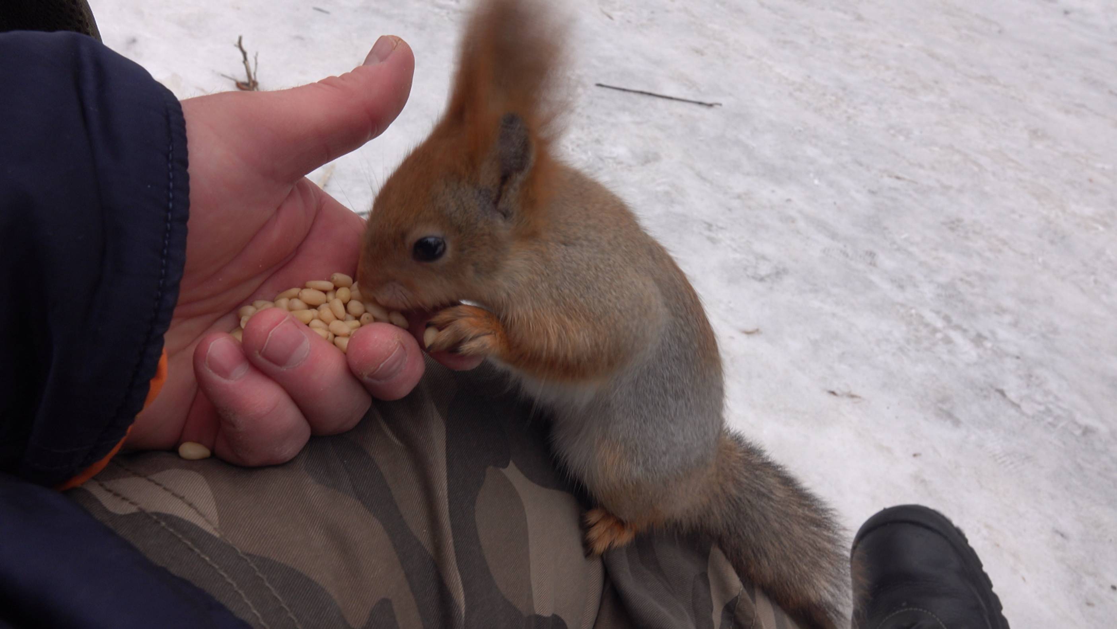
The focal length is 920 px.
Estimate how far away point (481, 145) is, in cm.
25.6
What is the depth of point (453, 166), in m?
0.264
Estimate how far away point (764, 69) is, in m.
0.666
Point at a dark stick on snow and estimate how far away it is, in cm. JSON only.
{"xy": [659, 95], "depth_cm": 61.4}
